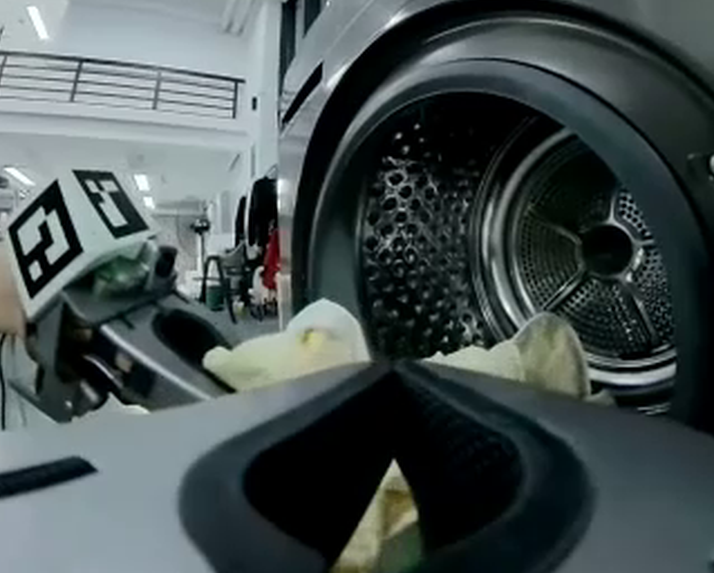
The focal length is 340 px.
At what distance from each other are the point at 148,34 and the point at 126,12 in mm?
575

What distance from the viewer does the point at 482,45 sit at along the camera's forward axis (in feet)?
0.56

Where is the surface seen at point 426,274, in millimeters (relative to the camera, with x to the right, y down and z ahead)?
(128, -20, 624)

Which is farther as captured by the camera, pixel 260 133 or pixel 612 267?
pixel 260 133

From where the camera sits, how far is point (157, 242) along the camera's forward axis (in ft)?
0.73

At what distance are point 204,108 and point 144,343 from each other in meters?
5.62

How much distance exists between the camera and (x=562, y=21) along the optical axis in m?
0.12

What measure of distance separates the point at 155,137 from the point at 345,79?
521.8cm

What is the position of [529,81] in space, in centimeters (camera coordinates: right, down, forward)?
(9.7, -11.1, 15.0)

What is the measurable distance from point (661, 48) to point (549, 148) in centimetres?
54.8

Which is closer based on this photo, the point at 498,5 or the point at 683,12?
the point at 683,12

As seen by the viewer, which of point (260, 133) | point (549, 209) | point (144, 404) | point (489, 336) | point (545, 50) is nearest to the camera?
point (545, 50)

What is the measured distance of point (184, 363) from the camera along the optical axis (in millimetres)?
192

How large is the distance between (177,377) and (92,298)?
6.9 centimetres

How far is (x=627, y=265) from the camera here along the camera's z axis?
48.3 cm

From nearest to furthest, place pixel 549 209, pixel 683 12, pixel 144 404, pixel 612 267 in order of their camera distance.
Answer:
pixel 683 12
pixel 144 404
pixel 612 267
pixel 549 209

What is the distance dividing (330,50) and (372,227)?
26.3cm

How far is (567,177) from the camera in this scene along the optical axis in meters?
0.55

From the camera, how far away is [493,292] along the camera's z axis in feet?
2.27

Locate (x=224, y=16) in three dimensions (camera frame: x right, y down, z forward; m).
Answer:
(-2.354, -4.263, 4.269)

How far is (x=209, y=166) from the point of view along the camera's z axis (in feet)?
16.96

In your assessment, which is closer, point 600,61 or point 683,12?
point 683,12

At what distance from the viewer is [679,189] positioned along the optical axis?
10.2 cm
